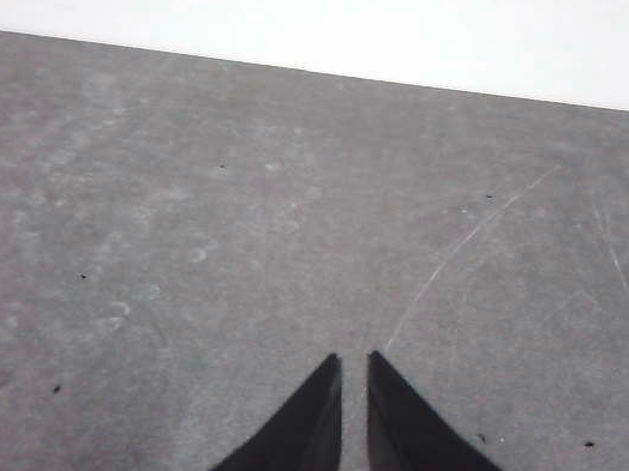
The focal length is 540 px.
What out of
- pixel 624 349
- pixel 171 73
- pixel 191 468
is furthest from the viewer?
pixel 171 73

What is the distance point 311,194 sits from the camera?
0.43m

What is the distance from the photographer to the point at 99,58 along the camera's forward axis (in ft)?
2.09

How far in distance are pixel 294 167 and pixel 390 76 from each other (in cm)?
28.8

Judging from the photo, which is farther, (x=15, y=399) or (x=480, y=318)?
(x=480, y=318)

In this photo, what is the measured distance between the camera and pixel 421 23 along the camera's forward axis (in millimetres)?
650

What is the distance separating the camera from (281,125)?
0.54 meters

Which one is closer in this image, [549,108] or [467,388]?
[467,388]

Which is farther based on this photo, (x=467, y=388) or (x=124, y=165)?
(x=124, y=165)

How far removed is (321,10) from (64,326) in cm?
49.7

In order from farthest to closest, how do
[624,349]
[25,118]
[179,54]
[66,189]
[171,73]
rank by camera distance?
[179,54] > [171,73] > [25,118] > [66,189] > [624,349]

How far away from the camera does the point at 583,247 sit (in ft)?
1.33

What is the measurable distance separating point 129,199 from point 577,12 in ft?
1.84

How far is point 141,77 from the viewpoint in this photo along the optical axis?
0.60 metres

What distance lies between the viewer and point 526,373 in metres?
0.29

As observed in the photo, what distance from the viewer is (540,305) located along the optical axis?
13.35 inches

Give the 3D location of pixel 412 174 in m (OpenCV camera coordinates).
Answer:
(0.088, -0.055, 0.480)

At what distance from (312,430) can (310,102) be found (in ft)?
1.79

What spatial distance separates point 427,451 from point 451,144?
1.644 ft

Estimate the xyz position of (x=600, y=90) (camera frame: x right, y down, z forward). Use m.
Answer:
(0.373, -0.190, 0.687)

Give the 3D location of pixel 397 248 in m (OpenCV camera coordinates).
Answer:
(0.059, 0.009, 0.376)

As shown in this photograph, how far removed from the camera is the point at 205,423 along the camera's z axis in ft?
0.80

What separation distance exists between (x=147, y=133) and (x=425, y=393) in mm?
342
